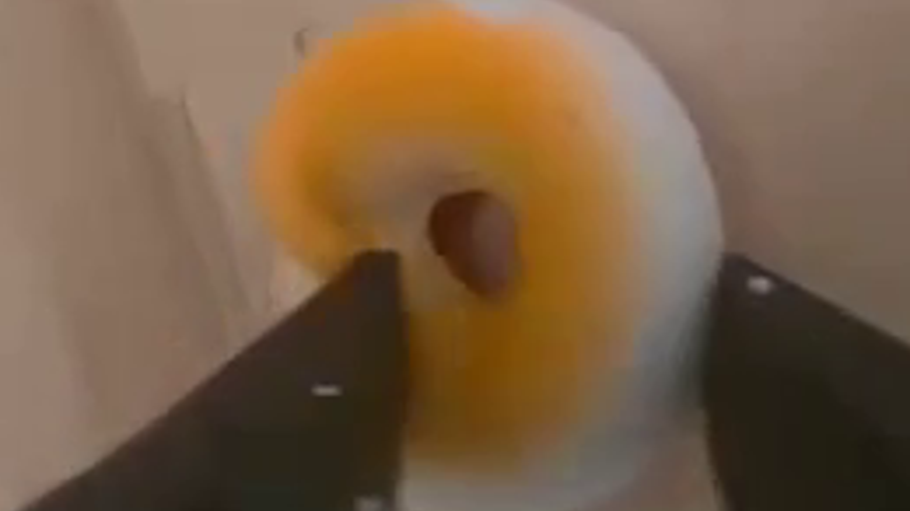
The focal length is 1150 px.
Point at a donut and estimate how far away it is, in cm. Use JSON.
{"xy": [477, 148], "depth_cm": 10.1}
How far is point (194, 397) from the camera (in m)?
0.074
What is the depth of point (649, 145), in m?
0.100
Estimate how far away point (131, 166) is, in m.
0.130
